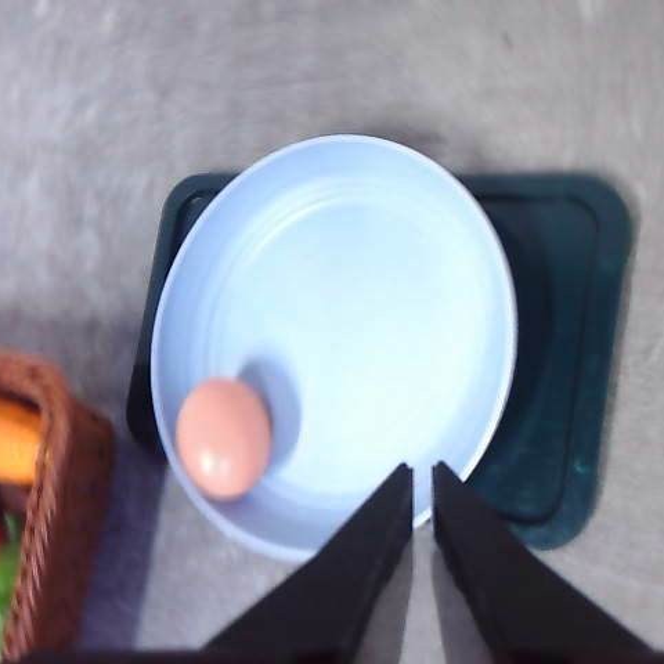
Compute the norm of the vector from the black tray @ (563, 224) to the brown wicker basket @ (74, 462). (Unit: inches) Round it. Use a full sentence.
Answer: The distance separating the black tray @ (563, 224) and the brown wicker basket @ (74, 462) is roughly 11in.
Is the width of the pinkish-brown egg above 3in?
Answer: No
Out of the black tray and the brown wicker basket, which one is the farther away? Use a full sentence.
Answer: Between the black tray and the brown wicker basket, the object deeper in the scene is the brown wicker basket.
